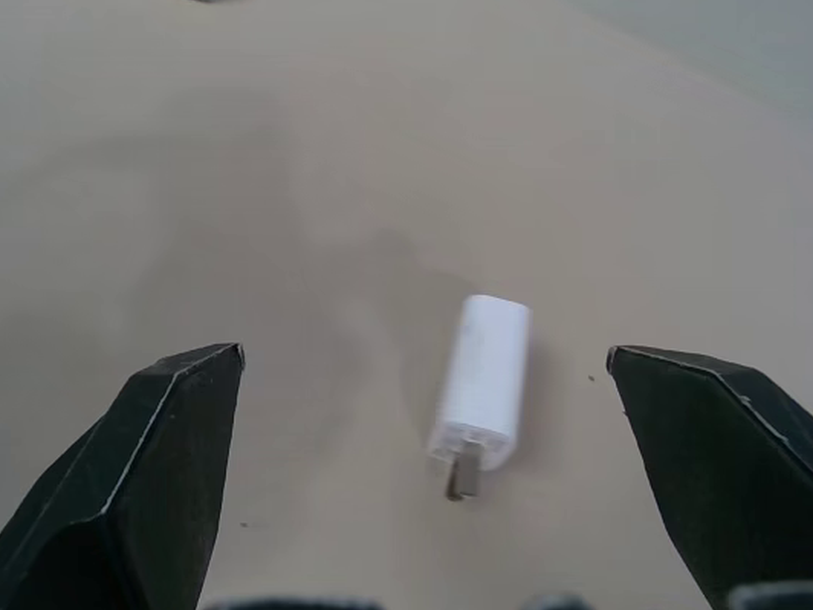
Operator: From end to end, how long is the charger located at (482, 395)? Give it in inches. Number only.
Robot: 2.4
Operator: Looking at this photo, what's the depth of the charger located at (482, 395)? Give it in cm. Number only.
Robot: 17.3
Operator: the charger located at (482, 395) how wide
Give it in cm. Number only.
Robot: 2.3
